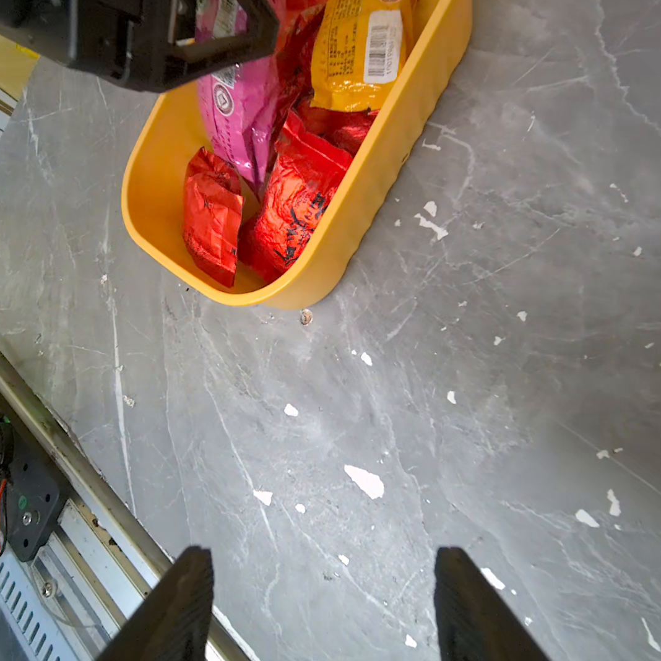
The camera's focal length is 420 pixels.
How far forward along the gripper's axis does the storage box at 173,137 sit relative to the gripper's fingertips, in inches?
9.9 inches
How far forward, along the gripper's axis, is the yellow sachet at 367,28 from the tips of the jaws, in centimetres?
21.8 centimetres
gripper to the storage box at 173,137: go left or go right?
left
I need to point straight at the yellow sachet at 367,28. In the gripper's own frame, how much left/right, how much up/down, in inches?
right 1.0 inches / up 4.9 inches
